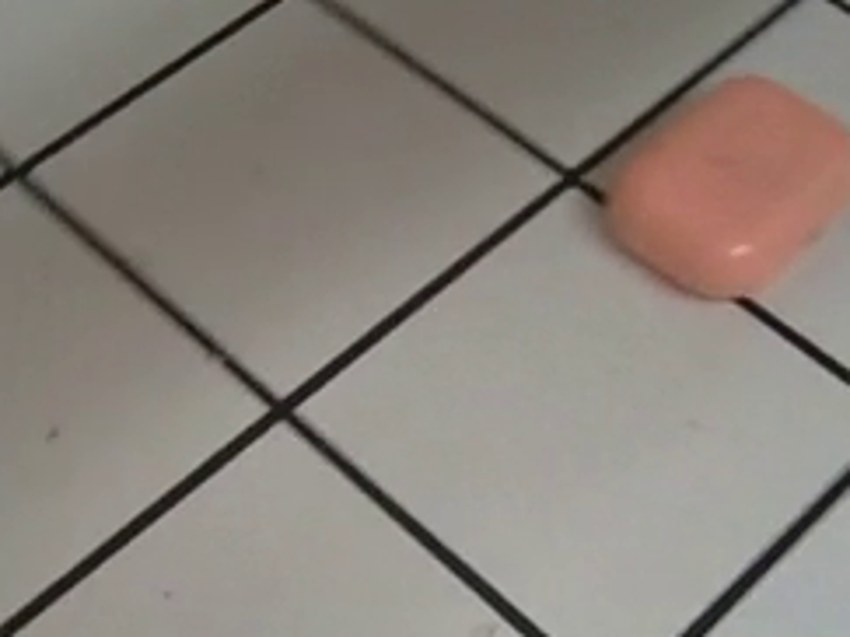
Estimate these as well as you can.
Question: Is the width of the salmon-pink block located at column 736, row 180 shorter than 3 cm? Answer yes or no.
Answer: No.

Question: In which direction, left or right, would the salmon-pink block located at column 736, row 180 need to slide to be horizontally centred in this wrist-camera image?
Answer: Left.

